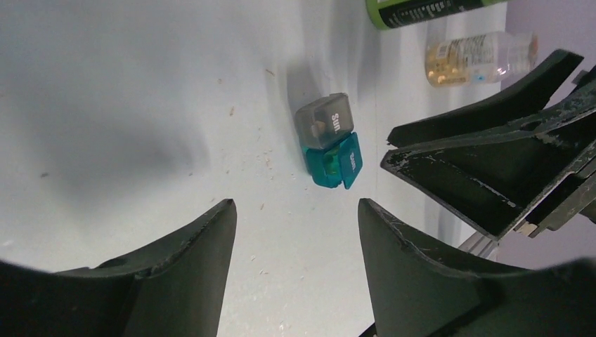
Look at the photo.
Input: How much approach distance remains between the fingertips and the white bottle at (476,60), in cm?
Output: 19.5 centimeters
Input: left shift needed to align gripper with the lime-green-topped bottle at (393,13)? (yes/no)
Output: No
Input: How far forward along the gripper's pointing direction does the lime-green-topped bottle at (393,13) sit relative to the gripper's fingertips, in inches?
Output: 6.6 inches
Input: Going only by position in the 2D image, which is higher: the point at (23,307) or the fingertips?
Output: The fingertips
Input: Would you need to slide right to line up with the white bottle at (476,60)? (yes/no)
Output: Yes
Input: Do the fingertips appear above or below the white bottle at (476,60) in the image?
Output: Below
